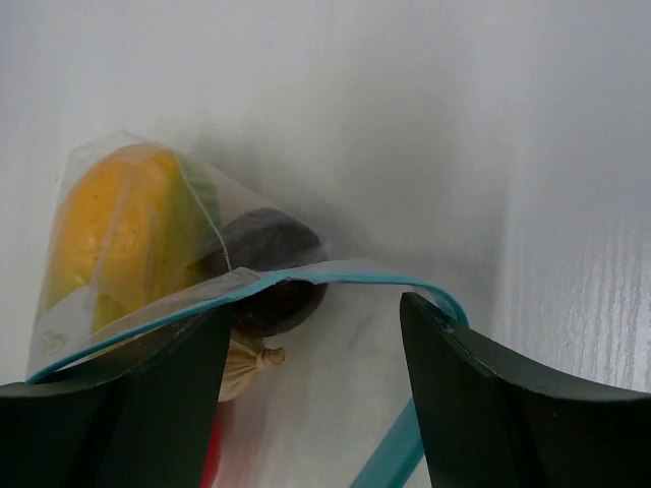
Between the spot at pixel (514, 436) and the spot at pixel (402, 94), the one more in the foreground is the spot at pixel (514, 436).
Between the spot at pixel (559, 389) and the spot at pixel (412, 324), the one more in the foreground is the spot at pixel (559, 389).
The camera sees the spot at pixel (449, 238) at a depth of 16.6 cm.
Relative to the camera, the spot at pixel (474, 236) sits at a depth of 16.2 cm.
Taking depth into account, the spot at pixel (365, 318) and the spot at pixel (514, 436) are 11.6 cm apart.
